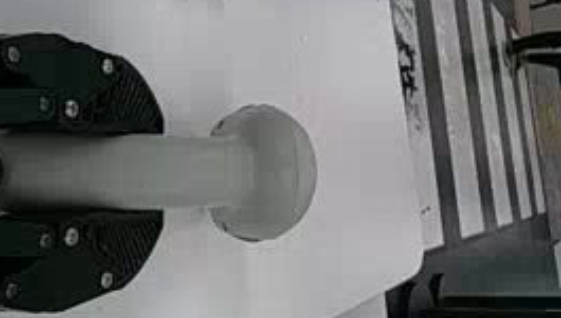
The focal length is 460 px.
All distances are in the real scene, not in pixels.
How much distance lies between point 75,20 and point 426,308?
2.230 m

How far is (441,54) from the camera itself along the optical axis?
10.125ft

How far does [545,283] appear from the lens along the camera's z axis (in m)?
4.853

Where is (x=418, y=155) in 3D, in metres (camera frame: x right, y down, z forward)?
(0.767, -0.017, 2.520)

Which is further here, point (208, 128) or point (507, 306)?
point (507, 306)

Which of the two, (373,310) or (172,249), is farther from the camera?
(373,310)

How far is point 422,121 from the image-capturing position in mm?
2632

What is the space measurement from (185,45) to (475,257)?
10.474 feet

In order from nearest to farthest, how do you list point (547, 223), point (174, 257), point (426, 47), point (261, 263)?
point (174, 257), point (261, 263), point (426, 47), point (547, 223)

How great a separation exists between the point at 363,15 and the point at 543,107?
6.655 metres

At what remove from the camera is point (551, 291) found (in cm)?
509.3

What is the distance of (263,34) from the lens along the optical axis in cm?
35.6

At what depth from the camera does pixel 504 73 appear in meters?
4.636

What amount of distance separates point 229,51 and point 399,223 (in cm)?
27.4

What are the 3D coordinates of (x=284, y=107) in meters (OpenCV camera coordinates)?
(0.004, -0.041, 0.364)

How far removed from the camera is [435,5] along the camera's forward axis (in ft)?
10.336

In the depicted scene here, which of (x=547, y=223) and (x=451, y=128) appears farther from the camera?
(x=547, y=223)

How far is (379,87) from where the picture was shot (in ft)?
1.654

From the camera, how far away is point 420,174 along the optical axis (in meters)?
2.499

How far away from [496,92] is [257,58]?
14.516 ft

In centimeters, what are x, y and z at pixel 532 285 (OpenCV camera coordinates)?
(251.0, 125.8, 439.1)

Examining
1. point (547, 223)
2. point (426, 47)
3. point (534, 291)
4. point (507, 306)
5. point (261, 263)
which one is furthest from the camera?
point (547, 223)

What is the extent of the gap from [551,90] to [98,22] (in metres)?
7.704
